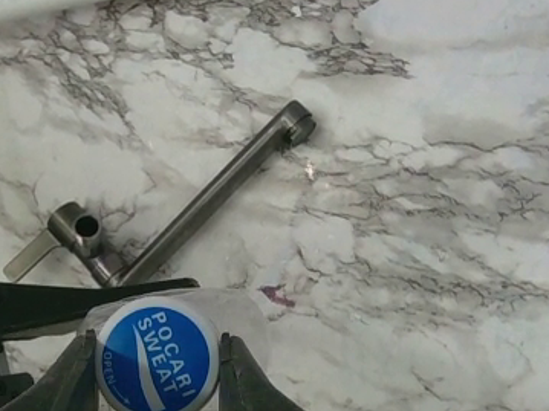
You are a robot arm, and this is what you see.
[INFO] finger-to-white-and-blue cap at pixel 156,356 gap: 0.4 inches
